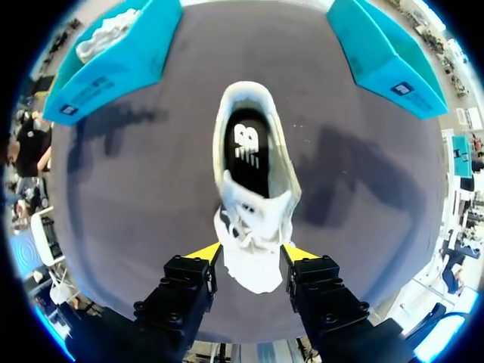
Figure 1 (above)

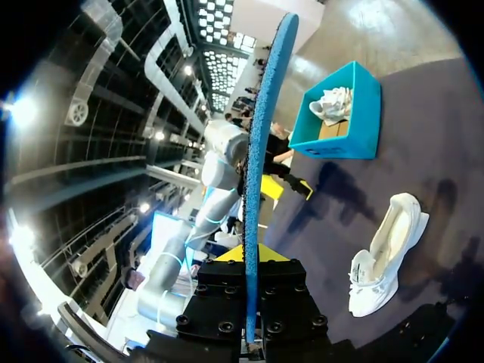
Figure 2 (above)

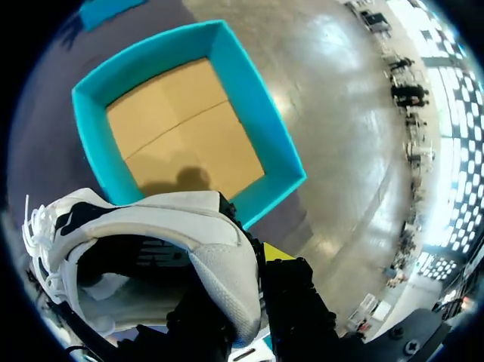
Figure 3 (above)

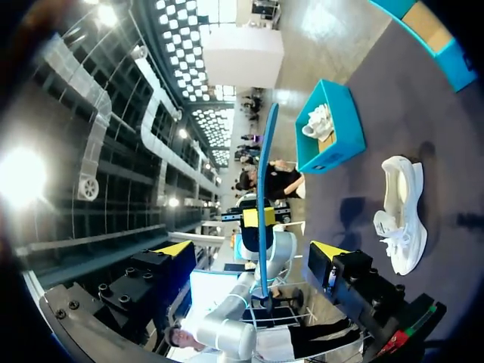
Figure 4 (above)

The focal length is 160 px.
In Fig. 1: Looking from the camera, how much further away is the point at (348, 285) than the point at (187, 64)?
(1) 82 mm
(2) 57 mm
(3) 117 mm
(2) 57 mm
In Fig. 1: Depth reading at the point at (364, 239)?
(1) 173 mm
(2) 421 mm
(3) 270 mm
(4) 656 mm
(3) 270 mm
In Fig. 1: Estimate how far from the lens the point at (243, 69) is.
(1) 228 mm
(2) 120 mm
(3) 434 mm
(1) 228 mm
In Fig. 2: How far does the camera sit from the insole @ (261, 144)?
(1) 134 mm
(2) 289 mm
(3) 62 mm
(3) 62 mm
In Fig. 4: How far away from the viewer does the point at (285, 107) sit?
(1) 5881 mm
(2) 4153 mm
(2) 4153 mm
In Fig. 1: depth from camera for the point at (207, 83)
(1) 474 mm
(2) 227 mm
(2) 227 mm
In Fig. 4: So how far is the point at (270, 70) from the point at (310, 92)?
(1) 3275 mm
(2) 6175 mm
(1) 3275 mm
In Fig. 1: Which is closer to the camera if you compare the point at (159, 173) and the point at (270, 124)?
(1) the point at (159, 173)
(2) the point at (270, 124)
(2) the point at (270, 124)
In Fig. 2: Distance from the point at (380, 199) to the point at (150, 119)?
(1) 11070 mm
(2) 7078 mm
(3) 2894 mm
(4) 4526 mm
(2) 7078 mm
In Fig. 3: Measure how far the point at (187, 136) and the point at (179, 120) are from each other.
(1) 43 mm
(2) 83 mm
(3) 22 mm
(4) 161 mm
(1) 43 mm
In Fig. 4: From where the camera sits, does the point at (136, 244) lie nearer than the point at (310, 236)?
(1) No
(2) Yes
(1) No
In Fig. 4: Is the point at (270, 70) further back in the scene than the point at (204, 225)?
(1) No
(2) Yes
(1) No
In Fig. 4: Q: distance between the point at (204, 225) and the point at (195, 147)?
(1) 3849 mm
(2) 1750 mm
(1) 3849 mm
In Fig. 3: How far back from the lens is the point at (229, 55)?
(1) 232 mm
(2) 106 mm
(1) 232 mm
